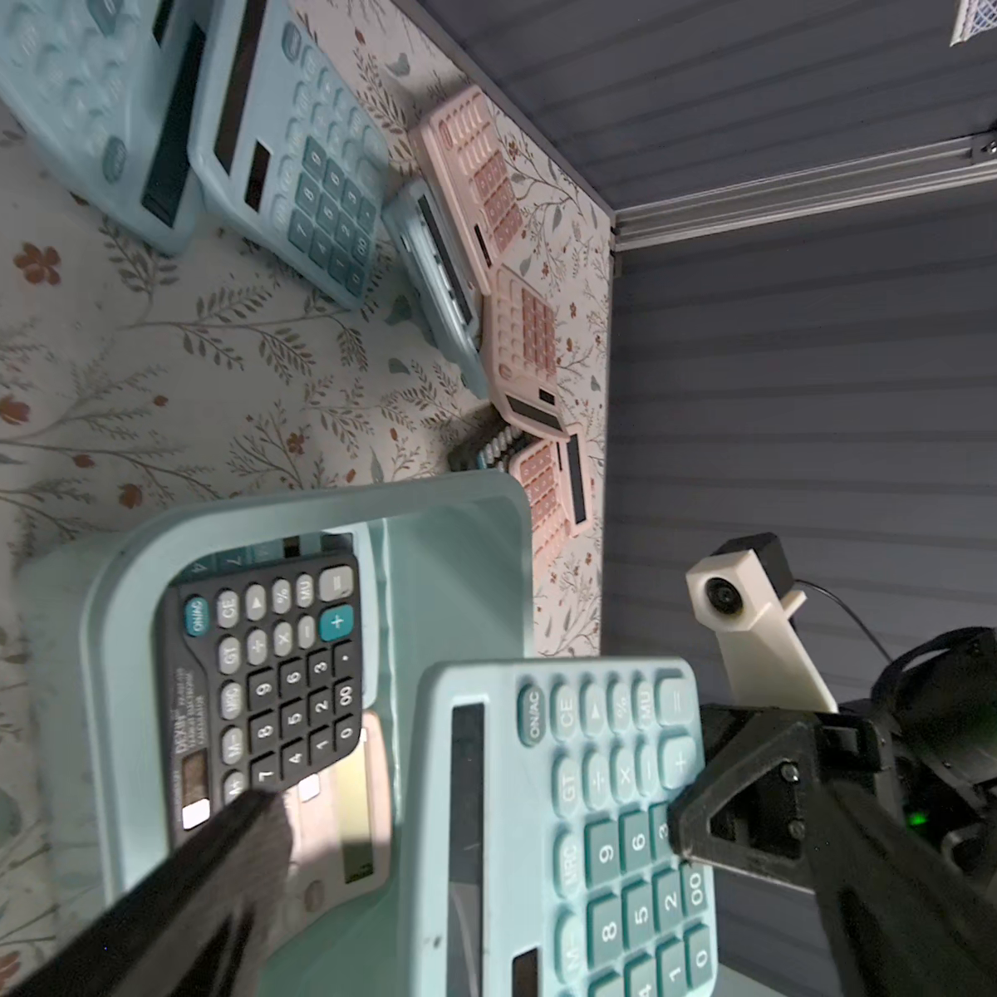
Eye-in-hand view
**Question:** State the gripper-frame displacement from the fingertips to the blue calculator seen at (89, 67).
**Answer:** left by 17.5 cm, then up by 13.0 cm, then forward by 20.3 cm

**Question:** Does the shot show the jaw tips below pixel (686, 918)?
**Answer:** no

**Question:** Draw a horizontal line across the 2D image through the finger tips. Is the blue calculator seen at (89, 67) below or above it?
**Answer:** above

